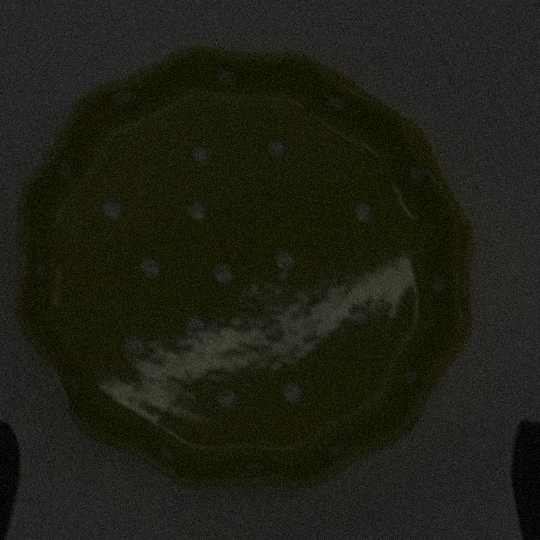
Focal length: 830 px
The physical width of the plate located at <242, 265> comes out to 19.3 cm.
